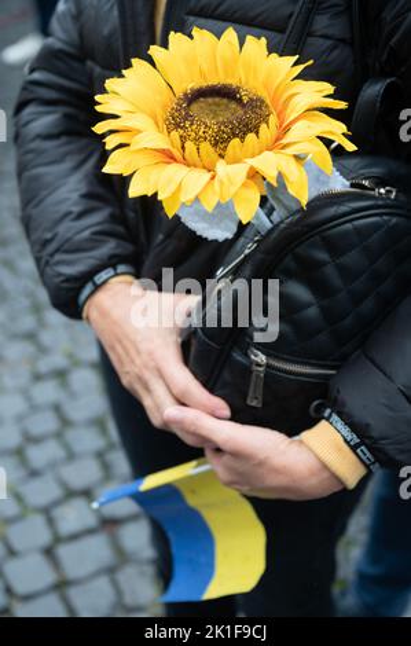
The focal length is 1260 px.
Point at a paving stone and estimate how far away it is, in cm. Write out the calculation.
Position in the image: (85, 557)
Endpoints: (59, 564), (113, 550)
Apparent size = √((113 - 59)² + (564 - 550)²) = 56 px
Physical size ≈ 10.0 cm
Depth = focal length × physical size / apparent size = 1260 × 10.0 / 56 = 225.0 cm
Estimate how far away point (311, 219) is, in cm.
133.3
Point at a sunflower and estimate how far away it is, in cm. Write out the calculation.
Position in the image: (217, 124)
Endpoints: (99, 124), (344, 127)
Apparent size = √((344 - 99)² + (127 - 124)²) = 245 px
Physical size ≈ 22.9 cm
Depth = focal length × physical size / apparent size = 1260 × 22.9 / 245 = 117.8 cm
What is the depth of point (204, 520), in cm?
163.4
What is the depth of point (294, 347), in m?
1.392
